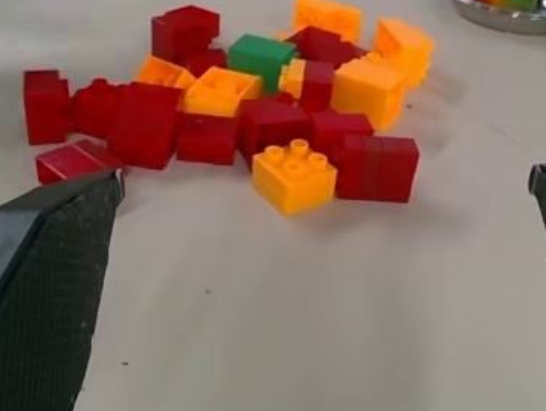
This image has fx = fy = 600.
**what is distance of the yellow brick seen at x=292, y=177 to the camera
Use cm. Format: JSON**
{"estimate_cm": 29.7}

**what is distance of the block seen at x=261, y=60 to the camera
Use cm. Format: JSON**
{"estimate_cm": 38.7}

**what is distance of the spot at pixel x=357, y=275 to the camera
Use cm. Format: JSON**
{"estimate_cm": 27.2}

